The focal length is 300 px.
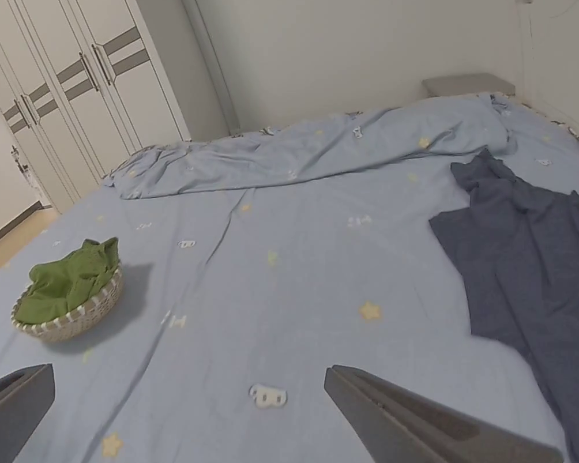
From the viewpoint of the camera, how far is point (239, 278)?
0.58 meters

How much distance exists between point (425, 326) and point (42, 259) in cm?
108.9

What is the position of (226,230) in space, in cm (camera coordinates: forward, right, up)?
(72.1, -15.0, 0.1)

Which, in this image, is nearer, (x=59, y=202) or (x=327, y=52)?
(x=327, y=52)

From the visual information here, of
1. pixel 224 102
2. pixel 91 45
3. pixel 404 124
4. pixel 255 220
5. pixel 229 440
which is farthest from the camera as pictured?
pixel 224 102

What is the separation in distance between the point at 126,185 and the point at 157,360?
34.46 inches

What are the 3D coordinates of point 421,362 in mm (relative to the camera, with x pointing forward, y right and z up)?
(384, 182, -167)

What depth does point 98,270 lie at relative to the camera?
1.713 ft

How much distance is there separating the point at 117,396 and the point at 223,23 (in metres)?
1.88

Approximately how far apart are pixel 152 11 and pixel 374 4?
1140 millimetres

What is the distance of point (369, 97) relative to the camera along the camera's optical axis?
1689mm

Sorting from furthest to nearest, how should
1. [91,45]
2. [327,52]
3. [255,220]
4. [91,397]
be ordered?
[327,52] → [91,45] → [255,220] → [91,397]

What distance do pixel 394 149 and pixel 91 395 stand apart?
913 mm

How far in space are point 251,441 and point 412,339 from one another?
25.1 cm

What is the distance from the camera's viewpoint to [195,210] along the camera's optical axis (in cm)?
85.0

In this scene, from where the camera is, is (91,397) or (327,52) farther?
(327,52)

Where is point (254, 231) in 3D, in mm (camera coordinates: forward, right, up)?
(702, -81, 0)

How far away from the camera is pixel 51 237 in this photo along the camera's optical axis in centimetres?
91.3

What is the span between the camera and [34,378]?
6.0cm

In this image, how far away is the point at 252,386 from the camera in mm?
386

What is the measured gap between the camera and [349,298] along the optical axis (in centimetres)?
49.5

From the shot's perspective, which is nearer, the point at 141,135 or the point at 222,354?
the point at 222,354

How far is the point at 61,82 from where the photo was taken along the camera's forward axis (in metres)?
1.29
